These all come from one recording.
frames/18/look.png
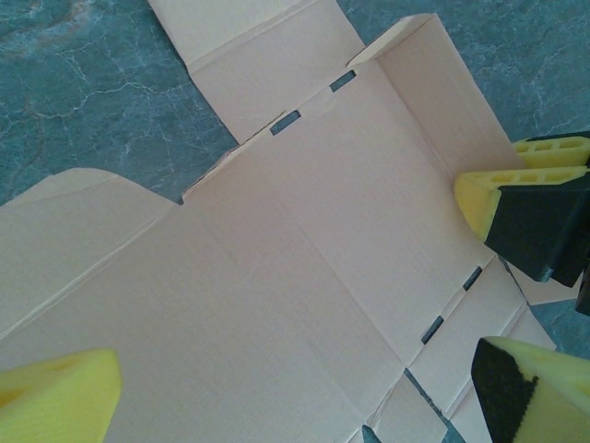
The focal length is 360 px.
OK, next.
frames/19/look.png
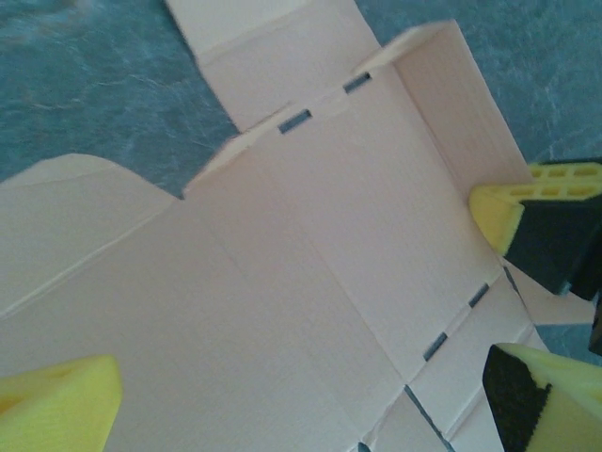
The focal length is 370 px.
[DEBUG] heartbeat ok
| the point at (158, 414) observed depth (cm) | 14.8 |
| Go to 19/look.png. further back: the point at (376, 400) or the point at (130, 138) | point at (376, 400) |
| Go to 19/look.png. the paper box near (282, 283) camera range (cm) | 17.4 |
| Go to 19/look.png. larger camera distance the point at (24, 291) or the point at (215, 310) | point at (215, 310) |
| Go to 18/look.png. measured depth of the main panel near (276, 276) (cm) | 17.7 |
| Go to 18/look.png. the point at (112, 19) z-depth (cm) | 15.7 |
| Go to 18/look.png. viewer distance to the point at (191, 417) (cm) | 15.6 |
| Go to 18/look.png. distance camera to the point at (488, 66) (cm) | 25.2 |
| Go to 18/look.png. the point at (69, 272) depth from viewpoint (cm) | 14.3 |
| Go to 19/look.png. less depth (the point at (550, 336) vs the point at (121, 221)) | point at (121, 221) |
